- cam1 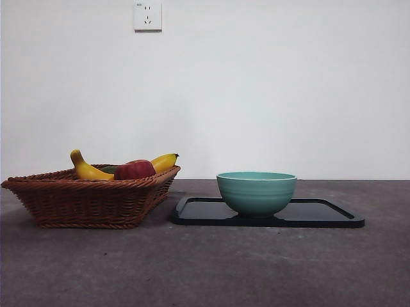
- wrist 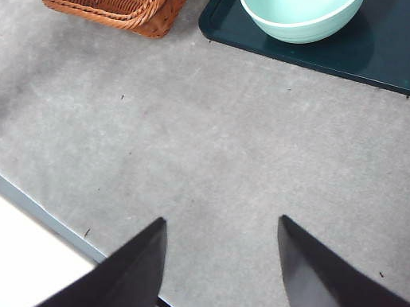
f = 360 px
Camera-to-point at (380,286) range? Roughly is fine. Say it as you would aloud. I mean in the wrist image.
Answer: Eight centimetres
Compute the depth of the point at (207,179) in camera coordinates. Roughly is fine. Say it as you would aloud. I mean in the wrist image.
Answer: Thirty-four centimetres
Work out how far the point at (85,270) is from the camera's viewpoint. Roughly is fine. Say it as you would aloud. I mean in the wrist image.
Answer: Thirty-six centimetres
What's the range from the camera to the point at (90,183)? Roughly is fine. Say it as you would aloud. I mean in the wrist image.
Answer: Forty centimetres
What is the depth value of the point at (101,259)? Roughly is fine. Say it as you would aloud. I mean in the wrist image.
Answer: Thirty-six centimetres
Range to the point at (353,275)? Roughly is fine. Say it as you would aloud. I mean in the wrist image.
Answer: Eight centimetres
